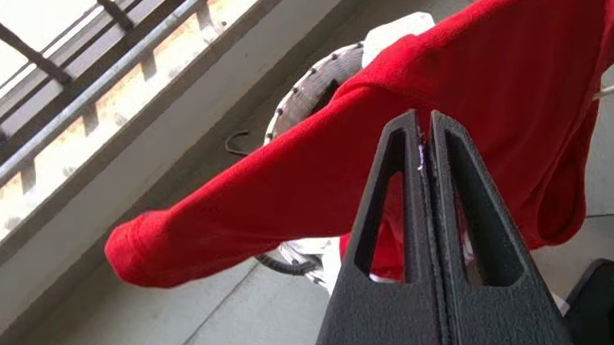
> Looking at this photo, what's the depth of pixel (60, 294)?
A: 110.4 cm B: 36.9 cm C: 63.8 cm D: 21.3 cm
A
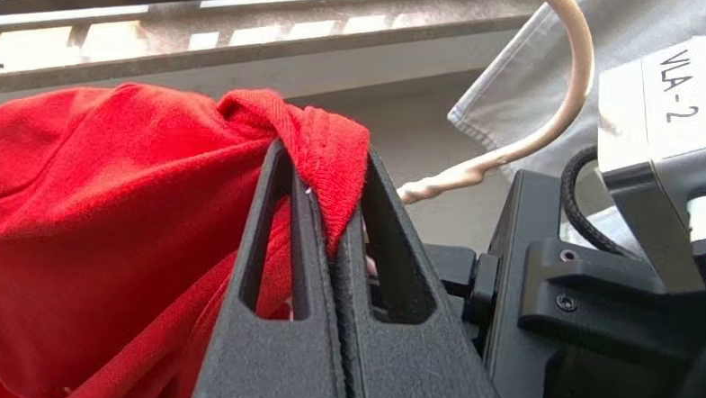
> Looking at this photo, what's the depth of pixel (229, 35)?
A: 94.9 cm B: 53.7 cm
A
